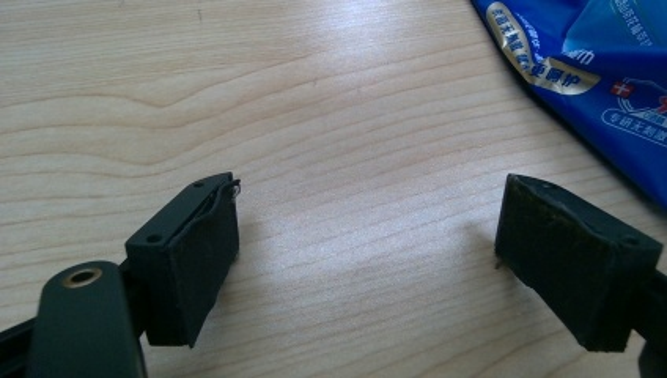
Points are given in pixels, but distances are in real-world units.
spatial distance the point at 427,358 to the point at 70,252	4.2 inches
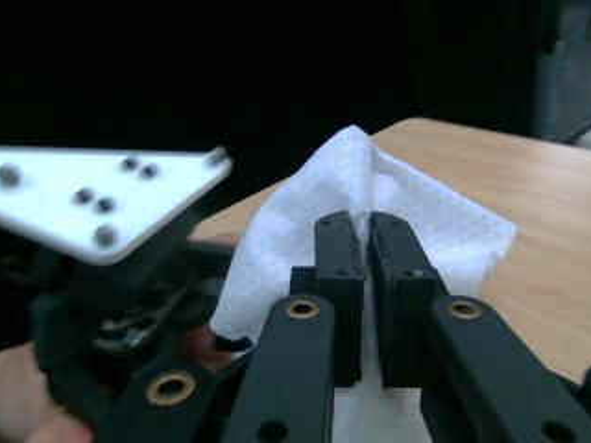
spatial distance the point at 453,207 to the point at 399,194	0.8 inches
